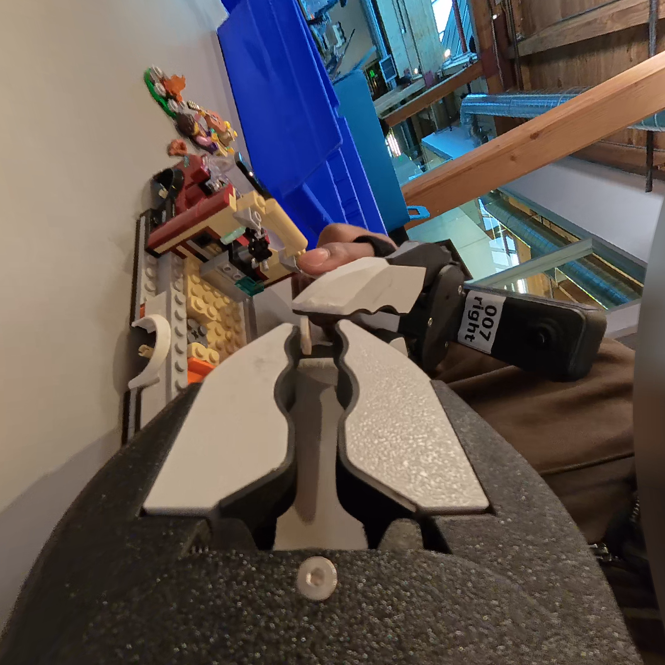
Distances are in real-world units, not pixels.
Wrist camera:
The segment joining point (116, 110) and point (181, 41) has a length of 0.6 feet.
The brick model at (222, 229) has a depth from the camera of 0.5 feet.
The real-world distance between the brick model at (222, 229) and point (498, 195) is approximately 19.0 feet.
Between point (71, 386) and point (498, 195), the object deeper in the scene is point (498, 195).
The z-distance from the camera to point (592, 17) is 11.2 feet.
Point (181, 41) lies at roughly 1.1 feet from the camera.
